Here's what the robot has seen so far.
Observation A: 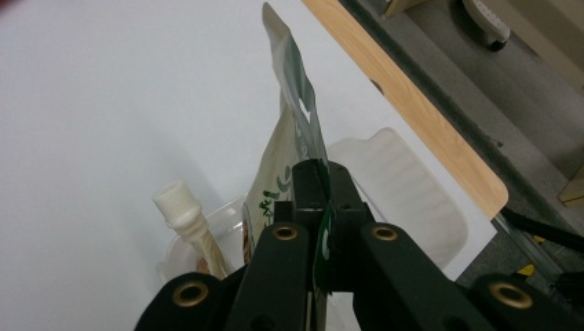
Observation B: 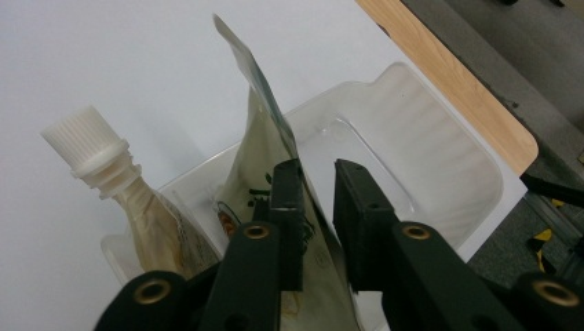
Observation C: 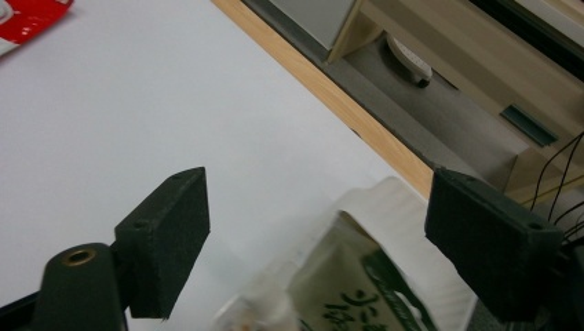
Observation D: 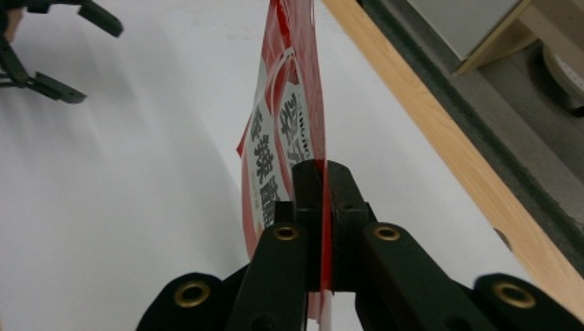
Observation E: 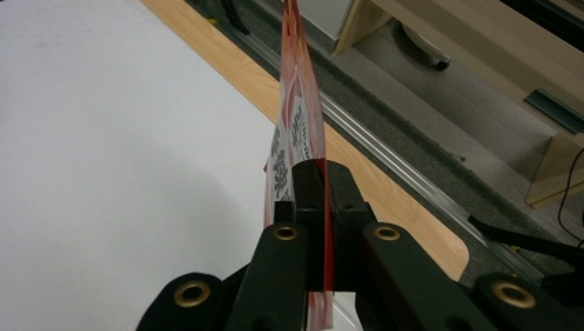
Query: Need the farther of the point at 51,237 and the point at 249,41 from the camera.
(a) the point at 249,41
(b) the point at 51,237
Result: a
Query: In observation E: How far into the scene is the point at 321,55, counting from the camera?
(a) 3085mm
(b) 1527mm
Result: b
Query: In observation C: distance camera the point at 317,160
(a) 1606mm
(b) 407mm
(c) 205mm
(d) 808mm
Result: b
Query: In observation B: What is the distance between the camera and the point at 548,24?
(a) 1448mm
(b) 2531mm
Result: a
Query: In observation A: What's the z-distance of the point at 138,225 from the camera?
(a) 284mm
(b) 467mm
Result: a
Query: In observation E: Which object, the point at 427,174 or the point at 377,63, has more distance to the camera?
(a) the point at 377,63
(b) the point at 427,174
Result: a
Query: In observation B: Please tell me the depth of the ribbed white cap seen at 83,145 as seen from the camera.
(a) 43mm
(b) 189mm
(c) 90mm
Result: c
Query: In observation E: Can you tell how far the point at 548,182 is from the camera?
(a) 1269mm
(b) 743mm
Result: a
